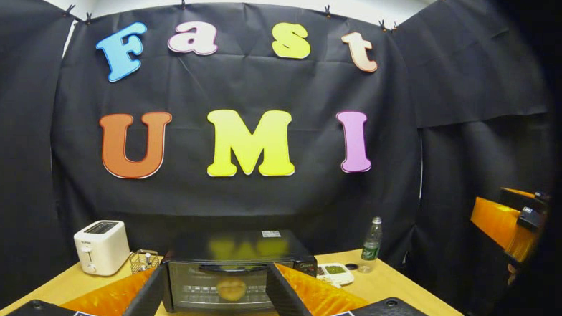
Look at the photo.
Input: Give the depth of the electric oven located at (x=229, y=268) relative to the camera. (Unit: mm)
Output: Around 387 millimeters.
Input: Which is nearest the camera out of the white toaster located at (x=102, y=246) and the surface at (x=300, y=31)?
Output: The white toaster located at (x=102, y=246).
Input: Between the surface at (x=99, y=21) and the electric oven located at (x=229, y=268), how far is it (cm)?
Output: Around 136.5 centimeters.
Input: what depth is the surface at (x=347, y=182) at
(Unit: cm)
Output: Around 94.1 centimeters.
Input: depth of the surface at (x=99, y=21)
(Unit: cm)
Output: Around 69.5 centimeters.
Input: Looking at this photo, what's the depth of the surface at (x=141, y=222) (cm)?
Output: Around 70.9 centimeters.
